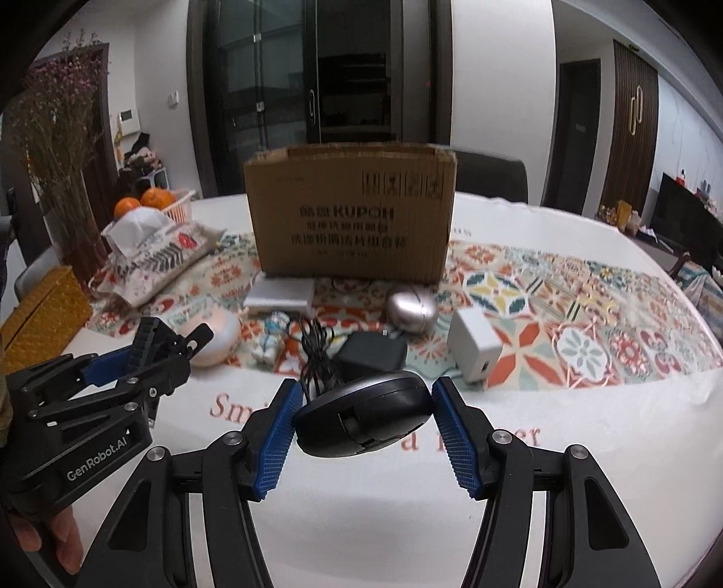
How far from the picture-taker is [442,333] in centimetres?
26.8

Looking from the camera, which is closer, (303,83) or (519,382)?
(519,382)

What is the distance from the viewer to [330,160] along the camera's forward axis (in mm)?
241

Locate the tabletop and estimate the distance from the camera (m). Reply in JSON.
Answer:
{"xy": [362, 498], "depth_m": 0.152}

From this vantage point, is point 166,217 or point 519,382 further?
point 166,217

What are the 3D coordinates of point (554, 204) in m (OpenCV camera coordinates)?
(2.397, -1.362, 2.764)

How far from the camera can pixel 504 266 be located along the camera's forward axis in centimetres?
36.9

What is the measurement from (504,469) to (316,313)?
0.835 feet

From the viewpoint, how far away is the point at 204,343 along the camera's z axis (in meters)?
0.162

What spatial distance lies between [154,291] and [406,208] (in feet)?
1.151

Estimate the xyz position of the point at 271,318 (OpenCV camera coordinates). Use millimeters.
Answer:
(-88, 6, 250)

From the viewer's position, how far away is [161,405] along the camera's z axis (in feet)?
0.650

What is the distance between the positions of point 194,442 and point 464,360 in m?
0.234

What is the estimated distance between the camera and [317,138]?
1349 millimetres

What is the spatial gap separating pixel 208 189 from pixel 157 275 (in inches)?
64.39

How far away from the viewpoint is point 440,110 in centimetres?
110.2

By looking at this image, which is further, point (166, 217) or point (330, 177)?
point (166, 217)

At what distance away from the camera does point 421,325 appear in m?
0.253
